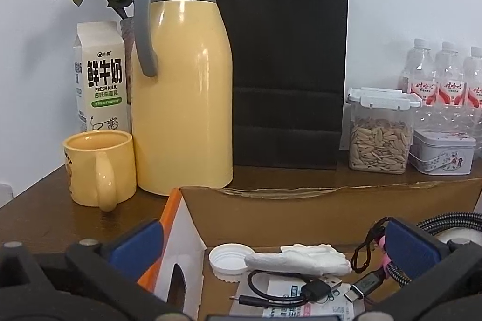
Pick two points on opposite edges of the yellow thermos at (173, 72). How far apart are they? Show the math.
Real size ≈ 13.1 cm
Edge pixels: (131, 73), (232, 72)
Size in pixels = √((232 - 131)² + (73 - 72)²) = 101 px
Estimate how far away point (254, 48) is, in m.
0.536
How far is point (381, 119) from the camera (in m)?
0.529
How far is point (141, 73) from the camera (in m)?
0.399
